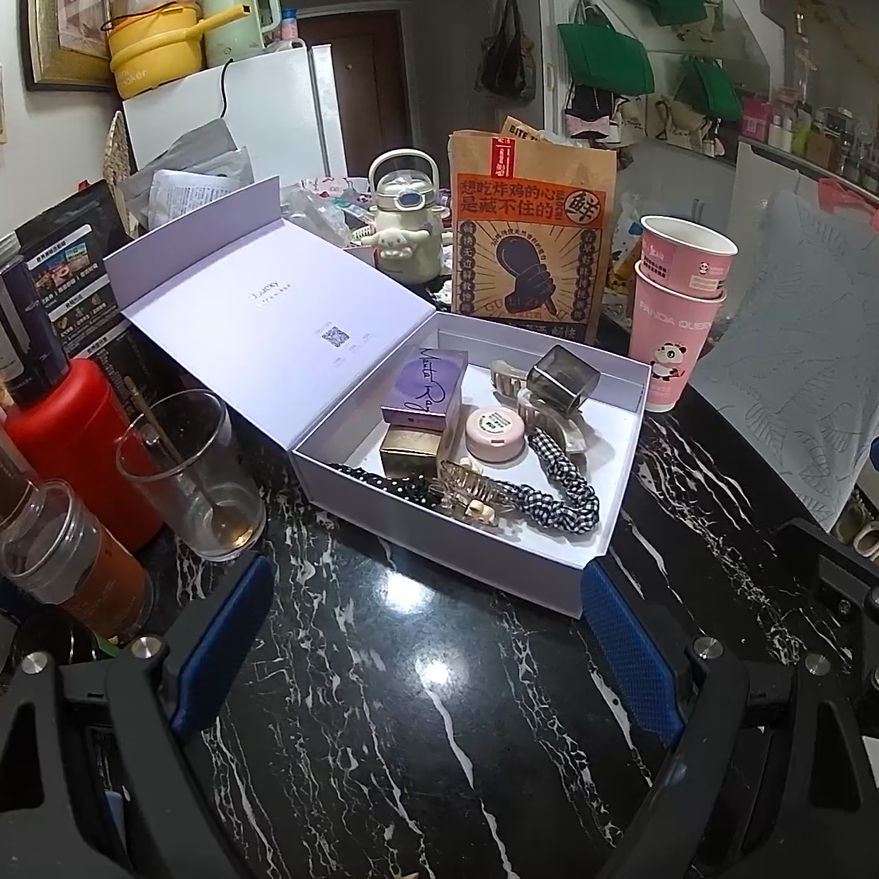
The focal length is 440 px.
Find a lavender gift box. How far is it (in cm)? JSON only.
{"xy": [423, 397], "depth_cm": 33.0}
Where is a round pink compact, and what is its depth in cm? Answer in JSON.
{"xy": [494, 433], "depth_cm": 34.4}
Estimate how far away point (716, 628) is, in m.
0.23
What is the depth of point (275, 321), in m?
0.35
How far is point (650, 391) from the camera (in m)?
0.37
